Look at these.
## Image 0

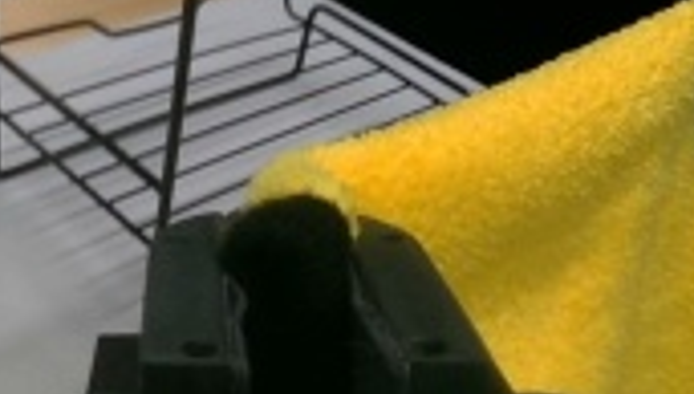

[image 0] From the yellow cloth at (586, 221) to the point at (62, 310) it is 23cm.
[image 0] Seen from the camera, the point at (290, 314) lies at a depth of 9cm.
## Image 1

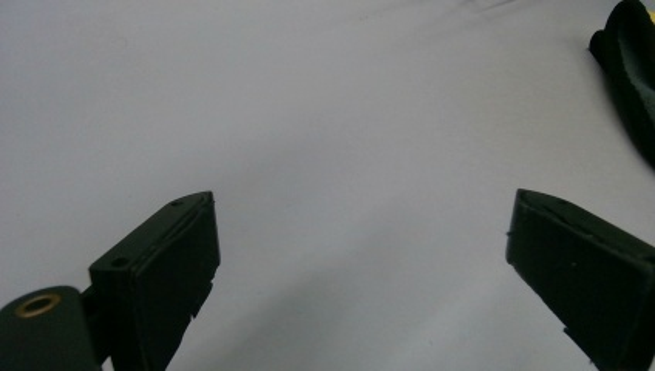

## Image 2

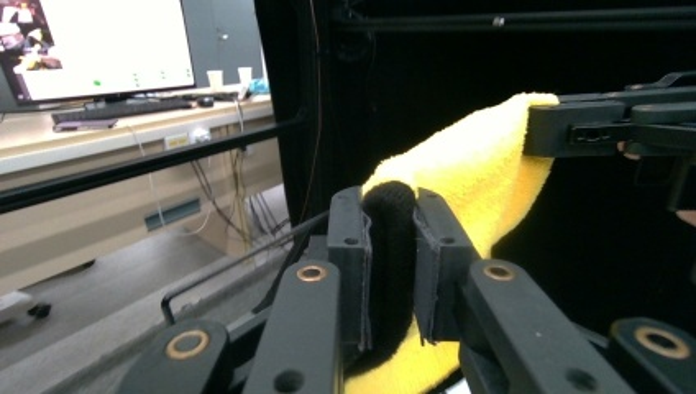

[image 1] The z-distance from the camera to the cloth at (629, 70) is 24cm.
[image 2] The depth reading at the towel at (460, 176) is 14cm.
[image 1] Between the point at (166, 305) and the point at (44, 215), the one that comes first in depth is the point at (166, 305).
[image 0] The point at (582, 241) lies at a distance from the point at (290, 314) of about 7cm.
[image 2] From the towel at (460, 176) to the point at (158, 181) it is 133cm.
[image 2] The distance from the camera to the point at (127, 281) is 158cm.
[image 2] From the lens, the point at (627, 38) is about 78cm away.
